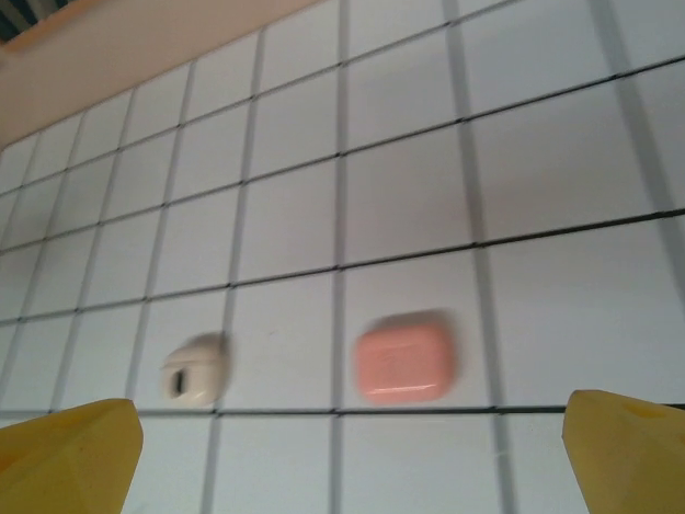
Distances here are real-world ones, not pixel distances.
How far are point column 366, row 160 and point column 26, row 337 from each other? Around 41.6 cm
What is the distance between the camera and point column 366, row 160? Around 34.3 cm
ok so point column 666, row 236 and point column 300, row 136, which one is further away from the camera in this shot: Point column 300, row 136
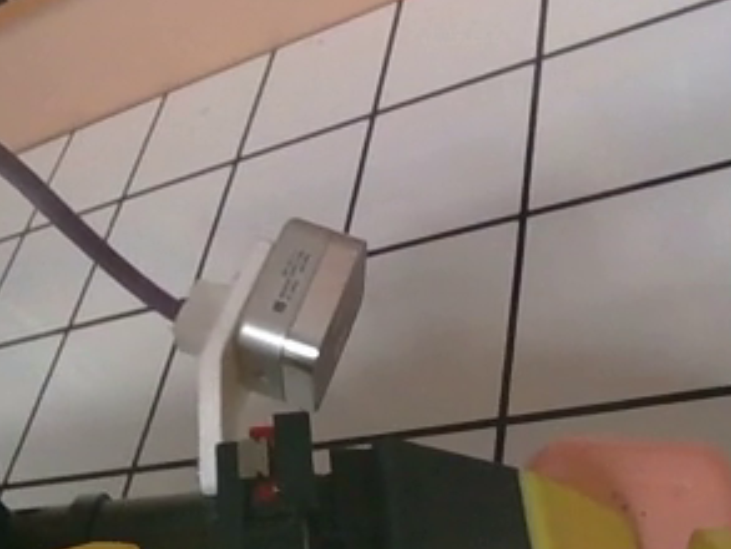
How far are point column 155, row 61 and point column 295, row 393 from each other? Around 47.1 cm
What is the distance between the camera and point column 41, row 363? Around 58.5 cm
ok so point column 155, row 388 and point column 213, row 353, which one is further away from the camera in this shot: Point column 155, row 388
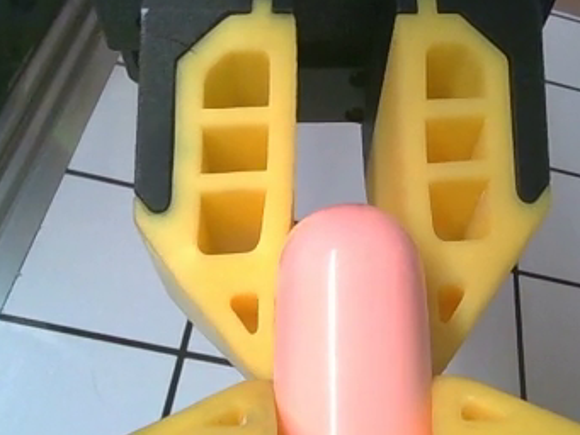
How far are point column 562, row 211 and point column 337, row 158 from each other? Around 17.1 cm
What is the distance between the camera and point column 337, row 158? Around 47.0 cm
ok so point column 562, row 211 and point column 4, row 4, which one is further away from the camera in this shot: Point column 562, row 211
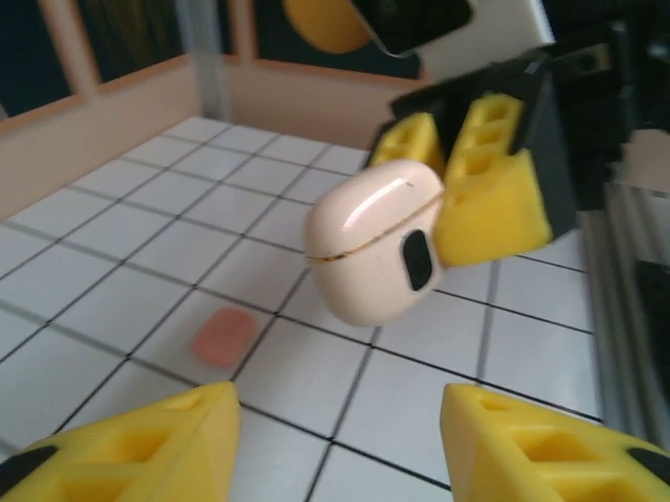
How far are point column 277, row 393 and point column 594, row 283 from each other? Around 37.3 cm
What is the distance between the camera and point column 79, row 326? Around 39.9 cm
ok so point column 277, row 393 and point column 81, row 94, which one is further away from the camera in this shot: Point column 81, row 94
